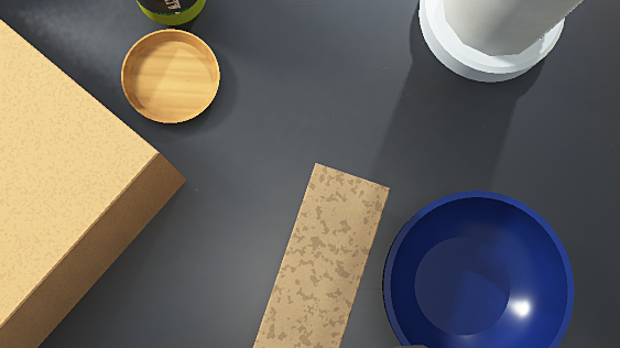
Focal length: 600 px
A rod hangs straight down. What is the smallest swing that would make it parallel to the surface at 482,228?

52 deg

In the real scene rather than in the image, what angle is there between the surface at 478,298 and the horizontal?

0 deg

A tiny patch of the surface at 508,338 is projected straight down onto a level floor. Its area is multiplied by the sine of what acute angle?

48 deg

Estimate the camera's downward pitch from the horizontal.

80 deg

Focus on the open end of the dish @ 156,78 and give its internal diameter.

6 cm

